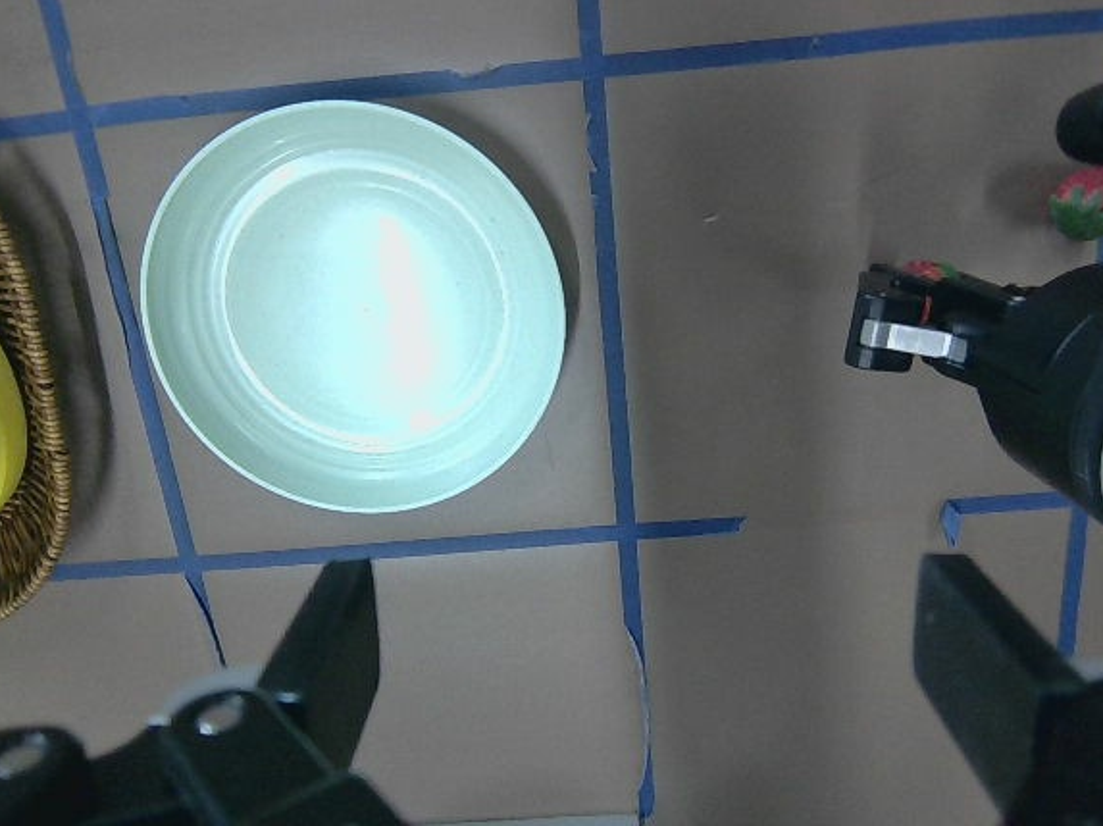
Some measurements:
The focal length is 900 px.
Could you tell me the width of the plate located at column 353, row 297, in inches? ~7.7 inches.
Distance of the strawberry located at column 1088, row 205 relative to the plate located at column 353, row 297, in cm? ~33.8 centimeters.
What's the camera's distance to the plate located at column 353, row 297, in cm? ~43.5 centimeters.
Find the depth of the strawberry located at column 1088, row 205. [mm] ~397 millimeters.
